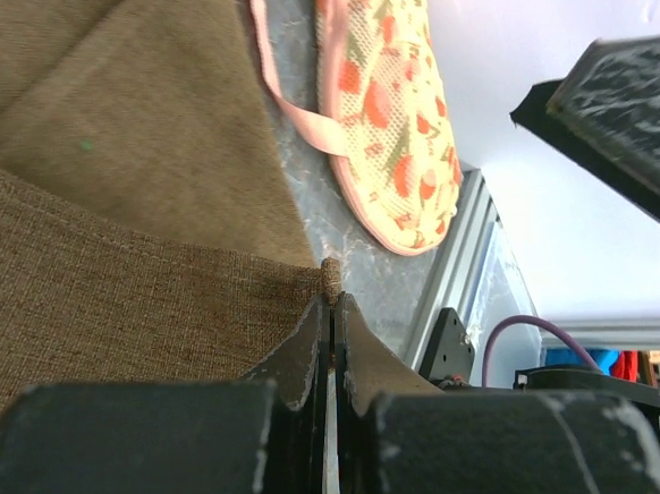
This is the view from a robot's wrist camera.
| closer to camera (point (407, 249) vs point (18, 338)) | point (18, 338) |
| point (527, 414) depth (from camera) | 1.3 inches |
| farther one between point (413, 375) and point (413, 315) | point (413, 315) |
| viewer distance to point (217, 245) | 7.6 inches |
